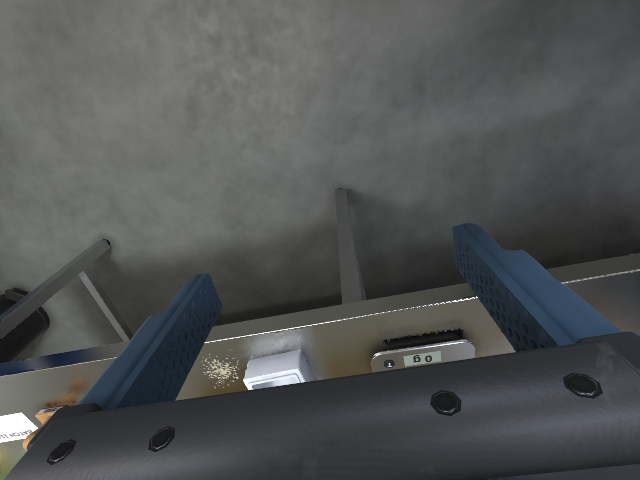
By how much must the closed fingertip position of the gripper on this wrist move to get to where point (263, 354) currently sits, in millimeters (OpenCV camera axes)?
(-102, 185, 420)

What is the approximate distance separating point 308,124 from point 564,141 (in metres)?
0.878

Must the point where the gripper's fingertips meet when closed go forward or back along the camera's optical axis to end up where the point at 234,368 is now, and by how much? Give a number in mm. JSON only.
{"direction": "forward", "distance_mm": 437}

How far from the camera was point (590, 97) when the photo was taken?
41.91 inches

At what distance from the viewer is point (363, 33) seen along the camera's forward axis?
99.4cm

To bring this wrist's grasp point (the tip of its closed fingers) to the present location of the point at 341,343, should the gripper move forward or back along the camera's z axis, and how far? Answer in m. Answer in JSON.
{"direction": "forward", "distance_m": 0.405}

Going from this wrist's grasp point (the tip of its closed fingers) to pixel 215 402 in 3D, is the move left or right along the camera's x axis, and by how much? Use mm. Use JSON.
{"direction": "left", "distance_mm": 25}

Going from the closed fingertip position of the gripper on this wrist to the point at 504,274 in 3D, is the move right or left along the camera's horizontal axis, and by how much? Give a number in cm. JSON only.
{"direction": "right", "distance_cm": 5.3}

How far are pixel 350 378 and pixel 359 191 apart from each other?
1.191m

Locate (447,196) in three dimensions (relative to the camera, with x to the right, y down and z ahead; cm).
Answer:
(47.5, -16.2, 123.0)

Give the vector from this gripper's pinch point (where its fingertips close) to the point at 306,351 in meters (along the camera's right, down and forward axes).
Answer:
(-0.028, 0.178, 0.415)

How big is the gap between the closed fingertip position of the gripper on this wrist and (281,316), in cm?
44.5

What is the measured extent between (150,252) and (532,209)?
1.519 metres

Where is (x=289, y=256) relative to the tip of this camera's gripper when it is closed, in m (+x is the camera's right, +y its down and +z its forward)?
(-0.130, 0.055, 1.212)

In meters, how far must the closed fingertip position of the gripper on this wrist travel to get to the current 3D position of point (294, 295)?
1.330

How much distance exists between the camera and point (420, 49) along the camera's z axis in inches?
39.79

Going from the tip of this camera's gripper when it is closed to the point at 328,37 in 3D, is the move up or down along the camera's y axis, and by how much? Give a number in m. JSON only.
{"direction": "up", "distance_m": 0.627}

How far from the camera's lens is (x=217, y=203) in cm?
126.0

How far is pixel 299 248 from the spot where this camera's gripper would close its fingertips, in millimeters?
1196

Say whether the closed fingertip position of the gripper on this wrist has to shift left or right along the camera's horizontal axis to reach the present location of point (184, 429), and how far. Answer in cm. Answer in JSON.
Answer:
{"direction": "left", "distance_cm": 2.9}
